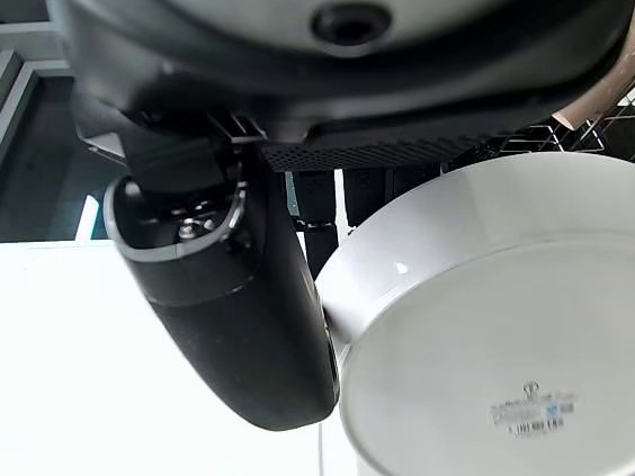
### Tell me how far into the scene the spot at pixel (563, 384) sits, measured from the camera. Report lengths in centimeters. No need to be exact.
It's about 13 cm away.

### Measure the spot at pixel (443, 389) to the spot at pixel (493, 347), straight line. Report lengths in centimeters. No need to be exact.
That's roughly 3 cm.

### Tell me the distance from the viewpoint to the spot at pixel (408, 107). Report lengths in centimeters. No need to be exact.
About 5 cm.

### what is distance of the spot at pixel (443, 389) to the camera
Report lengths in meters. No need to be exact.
Roughly 0.13 m.

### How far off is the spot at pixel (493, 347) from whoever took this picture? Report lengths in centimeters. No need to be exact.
Depth: 12 cm.

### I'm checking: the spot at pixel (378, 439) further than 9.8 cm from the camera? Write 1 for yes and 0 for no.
1

